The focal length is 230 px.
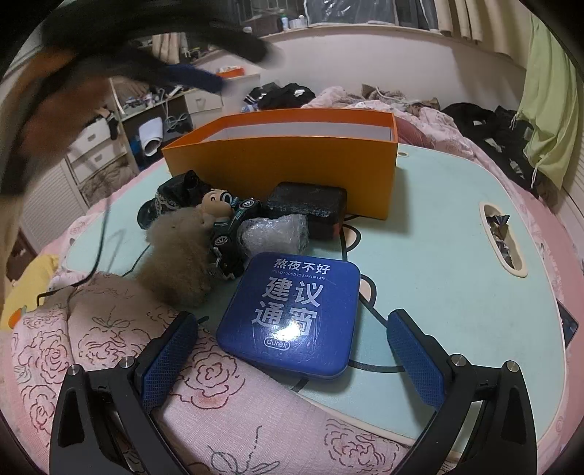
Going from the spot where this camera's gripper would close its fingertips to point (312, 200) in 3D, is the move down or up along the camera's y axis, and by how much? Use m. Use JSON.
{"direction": "up", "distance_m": 0.081}

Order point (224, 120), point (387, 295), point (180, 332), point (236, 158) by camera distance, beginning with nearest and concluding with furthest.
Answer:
point (180, 332) < point (387, 295) < point (236, 158) < point (224, 120)

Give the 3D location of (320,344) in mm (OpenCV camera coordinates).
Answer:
(14, 45, 103)

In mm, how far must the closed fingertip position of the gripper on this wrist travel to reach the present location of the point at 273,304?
15

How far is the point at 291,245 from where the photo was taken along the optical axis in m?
0.16

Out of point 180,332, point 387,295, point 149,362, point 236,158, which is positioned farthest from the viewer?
point 236,158

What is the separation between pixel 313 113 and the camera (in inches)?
10.49

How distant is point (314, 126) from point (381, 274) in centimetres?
23.4

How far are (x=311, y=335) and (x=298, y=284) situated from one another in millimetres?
33

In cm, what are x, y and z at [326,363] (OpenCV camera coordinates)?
(1.7, 5.3, 9.6)

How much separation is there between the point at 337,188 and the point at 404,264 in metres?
0.09

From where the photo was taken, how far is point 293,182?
205 millimetres

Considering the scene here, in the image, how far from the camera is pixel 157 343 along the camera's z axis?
0.08 metres

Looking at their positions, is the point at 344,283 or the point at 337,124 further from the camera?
the point at 337,124

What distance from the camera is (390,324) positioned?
109 millimetres

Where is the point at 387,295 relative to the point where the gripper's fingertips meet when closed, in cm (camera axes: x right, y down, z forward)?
(6.6, -0.7, 1.4)

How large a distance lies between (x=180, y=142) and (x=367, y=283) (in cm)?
29.6

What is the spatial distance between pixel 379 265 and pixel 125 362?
0.17m

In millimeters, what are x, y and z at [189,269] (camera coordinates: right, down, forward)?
(-73, 12, 146)

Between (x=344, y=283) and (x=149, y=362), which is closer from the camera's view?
(x=149, y=362)

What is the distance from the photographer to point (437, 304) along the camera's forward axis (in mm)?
127

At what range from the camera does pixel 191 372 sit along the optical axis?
0.09 m

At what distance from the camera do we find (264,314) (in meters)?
0.12

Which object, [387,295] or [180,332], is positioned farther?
[387,295]

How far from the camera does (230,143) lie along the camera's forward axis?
0.20 m

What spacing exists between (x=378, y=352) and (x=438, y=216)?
157mm

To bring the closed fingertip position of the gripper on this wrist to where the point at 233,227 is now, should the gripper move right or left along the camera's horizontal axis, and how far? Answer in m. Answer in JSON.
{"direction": "left", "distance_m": 0.045}
